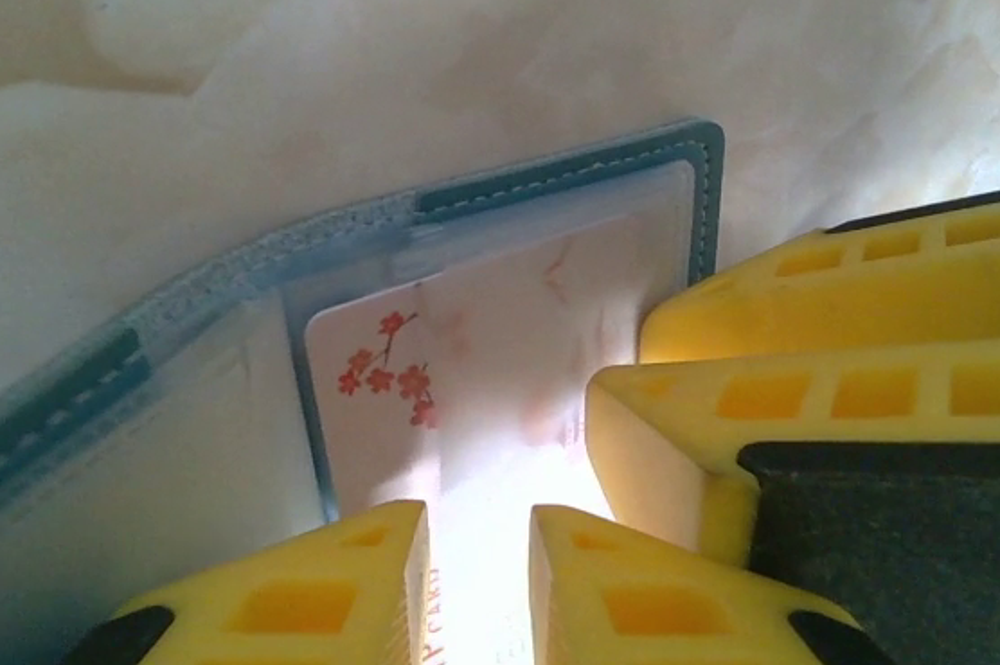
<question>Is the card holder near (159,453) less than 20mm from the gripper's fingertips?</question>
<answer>no</answer>
